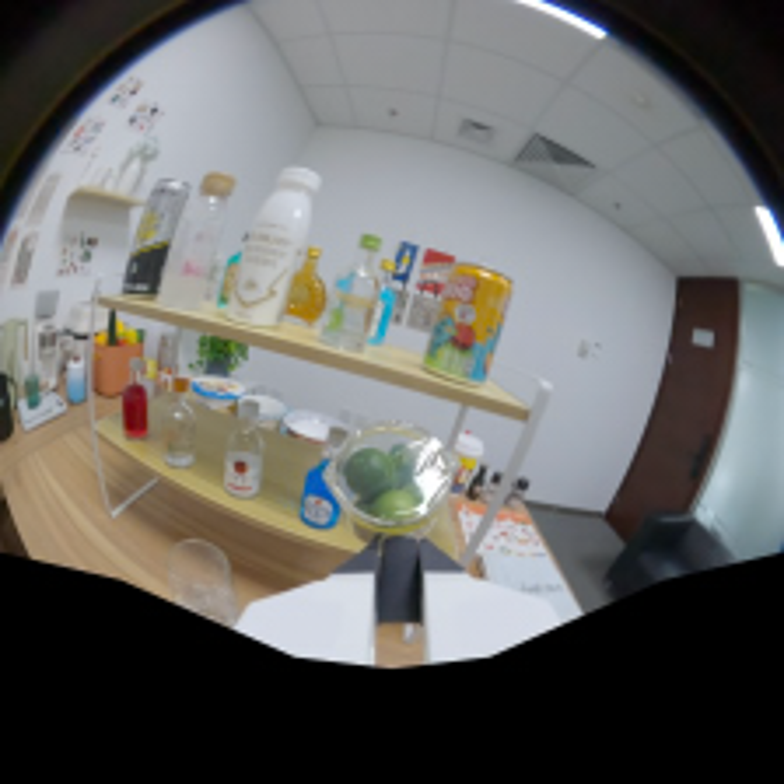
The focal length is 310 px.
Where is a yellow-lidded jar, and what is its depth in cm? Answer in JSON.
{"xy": [463, 323], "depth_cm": 21.9}
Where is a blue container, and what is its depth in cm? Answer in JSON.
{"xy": [320, 495], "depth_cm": 25.7}
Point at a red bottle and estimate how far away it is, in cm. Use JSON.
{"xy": [134, 407], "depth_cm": 26.0}
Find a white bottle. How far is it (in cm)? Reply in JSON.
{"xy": [274, 243], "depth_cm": 21.1}
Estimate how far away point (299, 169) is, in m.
0.20
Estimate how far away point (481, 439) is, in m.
2.16
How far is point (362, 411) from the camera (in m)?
2.14
